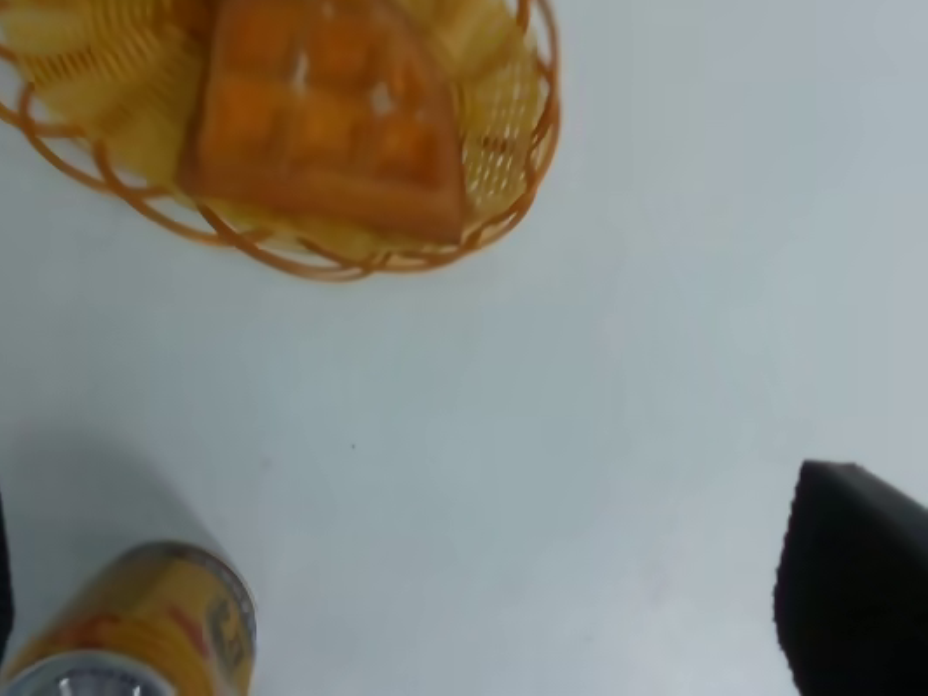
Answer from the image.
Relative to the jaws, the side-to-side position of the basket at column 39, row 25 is 102 millimetres to the left.
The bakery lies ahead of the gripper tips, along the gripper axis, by 219 millimetres.
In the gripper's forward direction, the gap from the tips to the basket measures 252 millimetres.
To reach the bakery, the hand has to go left.
